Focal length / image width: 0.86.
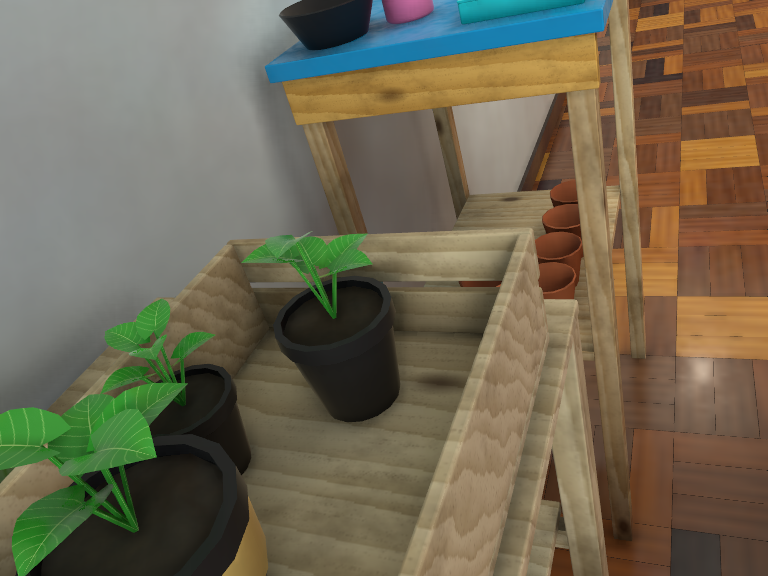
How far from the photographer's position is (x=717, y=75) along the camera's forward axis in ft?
8.546

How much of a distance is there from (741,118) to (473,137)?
3.839 ft

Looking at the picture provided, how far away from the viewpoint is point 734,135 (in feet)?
7.142

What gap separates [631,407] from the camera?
135.7 centimetres

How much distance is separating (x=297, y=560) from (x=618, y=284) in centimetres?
150.4

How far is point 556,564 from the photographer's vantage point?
44.15 inches

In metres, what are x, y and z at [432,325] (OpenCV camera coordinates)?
(0.034, 0.026, 0.466)

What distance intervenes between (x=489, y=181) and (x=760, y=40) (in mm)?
1788

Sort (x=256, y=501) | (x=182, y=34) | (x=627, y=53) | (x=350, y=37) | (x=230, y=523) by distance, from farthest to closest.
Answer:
1. (x=627, y=53)
2. (x=350, y=37)
3. (x=182, y=34)
4. (x=256, y=501)
5. (x=230, y=523)

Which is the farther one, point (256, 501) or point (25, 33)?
point (25, 33)

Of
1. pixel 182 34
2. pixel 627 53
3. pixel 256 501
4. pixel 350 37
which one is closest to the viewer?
pixel 256 501

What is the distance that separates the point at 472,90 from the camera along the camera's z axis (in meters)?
0.739

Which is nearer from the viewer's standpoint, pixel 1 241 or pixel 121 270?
pixel 1 241

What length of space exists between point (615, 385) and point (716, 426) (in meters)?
0.476

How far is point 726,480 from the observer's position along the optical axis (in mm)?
1169

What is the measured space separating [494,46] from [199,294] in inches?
16.75

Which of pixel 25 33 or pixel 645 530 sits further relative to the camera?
pixel 645 530

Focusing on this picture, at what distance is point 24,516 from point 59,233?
1.273 ft

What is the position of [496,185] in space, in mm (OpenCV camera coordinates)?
(316, -288, 1867)

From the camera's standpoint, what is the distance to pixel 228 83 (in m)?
0.786

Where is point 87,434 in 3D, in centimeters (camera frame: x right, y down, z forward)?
(-12.2, 6.0, 27.4)

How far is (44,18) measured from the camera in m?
0.563

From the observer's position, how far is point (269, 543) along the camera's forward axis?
1.169 feet
